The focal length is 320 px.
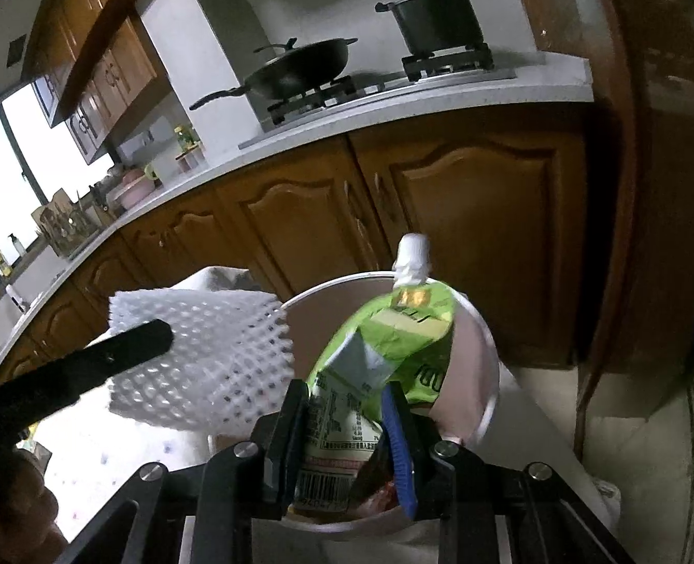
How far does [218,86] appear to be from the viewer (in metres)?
0.923

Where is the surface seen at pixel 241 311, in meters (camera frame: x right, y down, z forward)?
(-0.063, 0.017, 0.185)

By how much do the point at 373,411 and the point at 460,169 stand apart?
0.544 metres

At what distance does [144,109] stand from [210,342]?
183.7 cm

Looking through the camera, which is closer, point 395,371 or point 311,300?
point 395,371

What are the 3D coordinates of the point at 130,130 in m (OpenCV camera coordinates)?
(-1.395, -1.025, 1.566)

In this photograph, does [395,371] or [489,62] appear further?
[489,62]

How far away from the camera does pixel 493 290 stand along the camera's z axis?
69.2cm

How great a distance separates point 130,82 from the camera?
966 mm

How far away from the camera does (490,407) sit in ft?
0.462

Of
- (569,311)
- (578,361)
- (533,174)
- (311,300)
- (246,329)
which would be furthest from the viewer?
(578,361)

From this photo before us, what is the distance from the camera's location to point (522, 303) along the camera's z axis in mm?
678

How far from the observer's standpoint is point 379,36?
840 millimetres

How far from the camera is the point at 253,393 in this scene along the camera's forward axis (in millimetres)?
157

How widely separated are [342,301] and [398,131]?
1.350 ft

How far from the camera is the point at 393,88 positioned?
609mm

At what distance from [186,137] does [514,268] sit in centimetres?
156.3

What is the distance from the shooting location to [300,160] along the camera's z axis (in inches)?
26.64

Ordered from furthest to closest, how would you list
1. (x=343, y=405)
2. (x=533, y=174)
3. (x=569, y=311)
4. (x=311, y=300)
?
(x=569, y=311) → (x=533, y=174) → (x=311, y=300) → (x=343, y=405)

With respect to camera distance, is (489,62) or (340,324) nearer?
(340,324)

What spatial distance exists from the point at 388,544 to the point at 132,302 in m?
0.341

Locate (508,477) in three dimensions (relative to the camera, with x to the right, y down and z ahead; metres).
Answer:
(0.042, 0.049, 0.063)

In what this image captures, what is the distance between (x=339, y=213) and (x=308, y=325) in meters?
0.491
